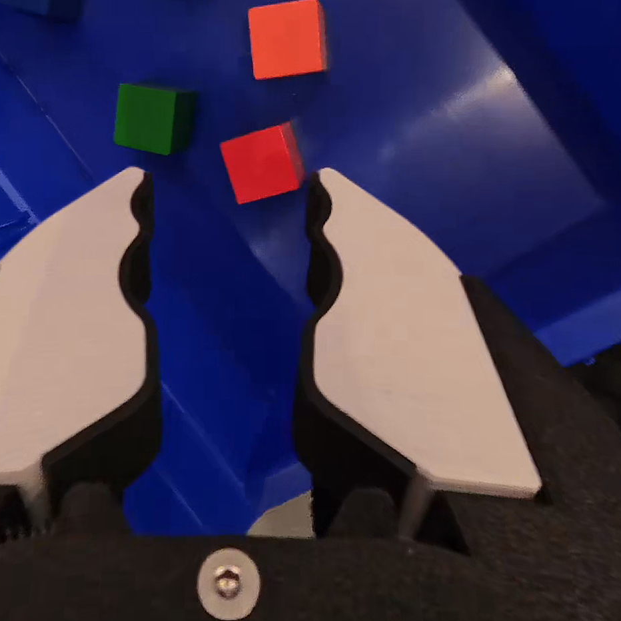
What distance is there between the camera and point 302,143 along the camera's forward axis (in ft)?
0.716

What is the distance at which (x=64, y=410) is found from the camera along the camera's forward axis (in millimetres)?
69

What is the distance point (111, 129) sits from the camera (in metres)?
0.223

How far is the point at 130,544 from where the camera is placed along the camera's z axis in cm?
5.5

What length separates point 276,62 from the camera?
0.181 meters

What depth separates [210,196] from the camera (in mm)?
232

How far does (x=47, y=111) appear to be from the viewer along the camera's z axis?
0.223 m
